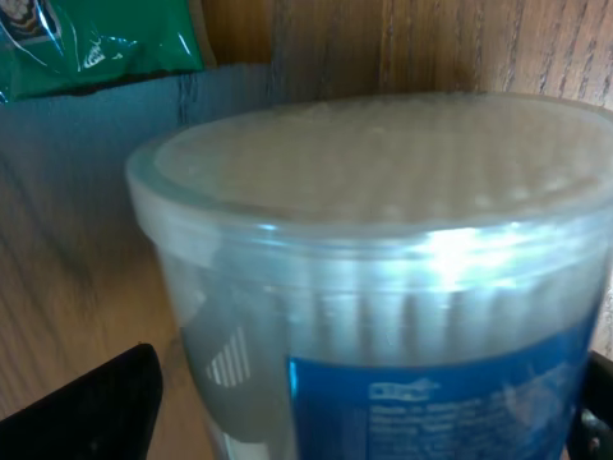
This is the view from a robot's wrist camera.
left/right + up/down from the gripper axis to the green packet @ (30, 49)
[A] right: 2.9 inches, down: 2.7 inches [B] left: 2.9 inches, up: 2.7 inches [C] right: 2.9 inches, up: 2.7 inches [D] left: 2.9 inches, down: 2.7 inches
B
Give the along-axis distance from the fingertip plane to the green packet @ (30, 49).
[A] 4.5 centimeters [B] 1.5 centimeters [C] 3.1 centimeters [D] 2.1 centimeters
C
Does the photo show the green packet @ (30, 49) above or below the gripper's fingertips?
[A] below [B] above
B
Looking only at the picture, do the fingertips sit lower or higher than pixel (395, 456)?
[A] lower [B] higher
B
